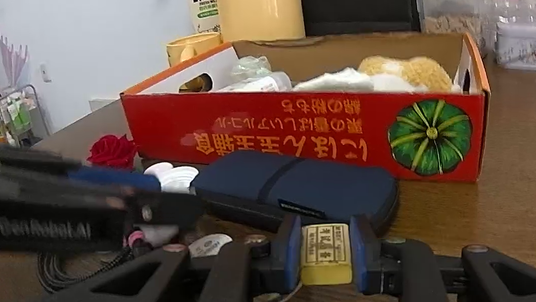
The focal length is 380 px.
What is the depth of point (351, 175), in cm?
23.7
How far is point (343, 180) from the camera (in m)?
0.23
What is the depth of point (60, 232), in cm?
10.2
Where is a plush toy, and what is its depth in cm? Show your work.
Position in the image: (421, 71)
Opposite edges: (361, 61), (450, 78)
Apparent span = sqrt((450 - 361)^2 + (78 - 61)^2) = 91 px
Real span: about 9.4 cm
Distance = focal length * real span / apparent span = 380 * 9.4 / 91 = 39.3 cm
